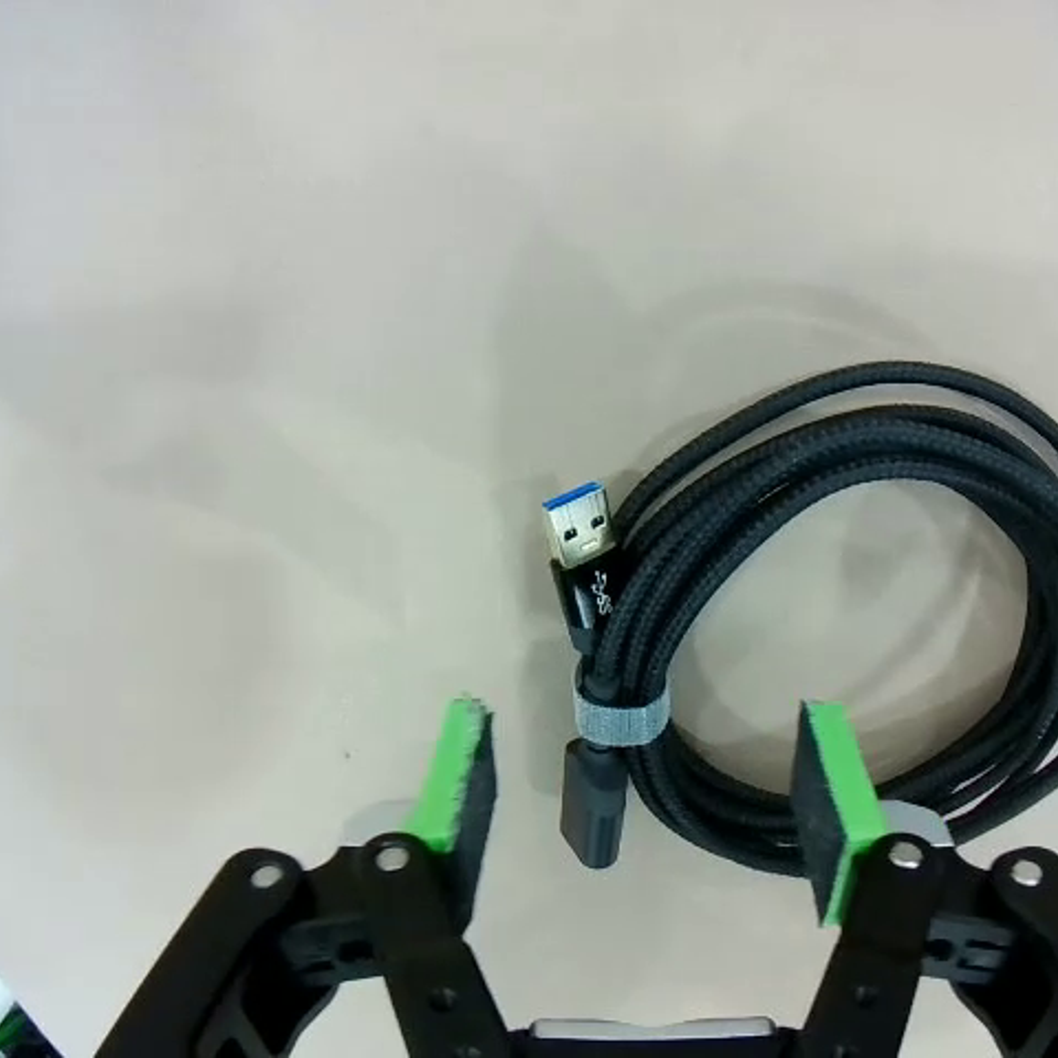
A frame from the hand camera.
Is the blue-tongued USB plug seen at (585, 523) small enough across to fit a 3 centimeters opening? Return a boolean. True
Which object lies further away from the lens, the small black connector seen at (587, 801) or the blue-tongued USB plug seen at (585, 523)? Of the small black connector seen at (587, 801) and the blue-tongued USB plug seen at (585, 523), the more remote from the camera is the small black connector.
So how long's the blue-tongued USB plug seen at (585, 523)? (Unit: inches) In the real world, the longest dimension of the blue-tongued USB plug seen at (585, 523) is about 1.1 inches.
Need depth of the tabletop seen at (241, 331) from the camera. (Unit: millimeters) Seen from the camera, the tabletop seen at (241, 331) lies at a depth of 147 millimeters.
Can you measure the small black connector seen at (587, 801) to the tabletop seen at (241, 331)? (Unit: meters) A string stretched from the small black connector seen at (587, 801) to the tabletop seen at (241, 331) would measure 0.124 meters.
